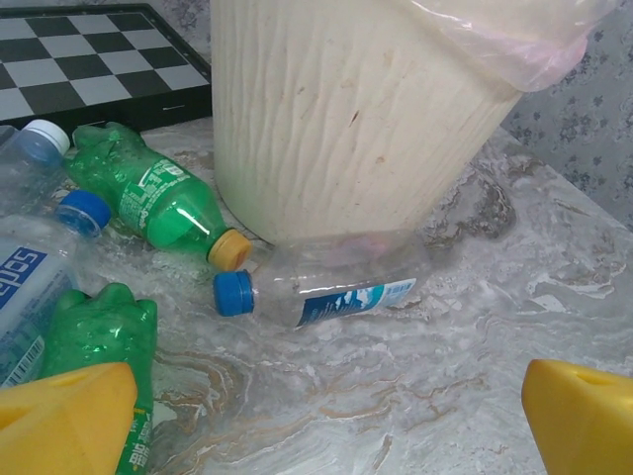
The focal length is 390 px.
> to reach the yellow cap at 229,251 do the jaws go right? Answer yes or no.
no
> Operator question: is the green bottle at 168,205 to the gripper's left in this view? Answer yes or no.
yes
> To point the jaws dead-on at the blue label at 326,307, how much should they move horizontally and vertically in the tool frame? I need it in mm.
1 millimeter to the right / 88 millimeters down
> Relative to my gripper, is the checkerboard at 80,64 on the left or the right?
left
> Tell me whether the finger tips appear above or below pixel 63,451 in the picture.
above
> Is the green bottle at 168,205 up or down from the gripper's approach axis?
down
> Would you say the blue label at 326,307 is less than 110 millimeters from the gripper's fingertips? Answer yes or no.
no
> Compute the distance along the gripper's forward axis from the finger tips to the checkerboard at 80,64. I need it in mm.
~333 millimeters
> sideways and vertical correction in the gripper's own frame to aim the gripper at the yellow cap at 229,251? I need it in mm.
69 millimeters to the left / 57 millimeters down
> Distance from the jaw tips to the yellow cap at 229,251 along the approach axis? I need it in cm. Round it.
~18 centimeters
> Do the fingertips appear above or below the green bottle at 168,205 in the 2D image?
below
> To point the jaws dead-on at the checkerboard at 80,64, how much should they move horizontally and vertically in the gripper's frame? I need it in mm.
237 millimeters to the left / 63 millimeters up
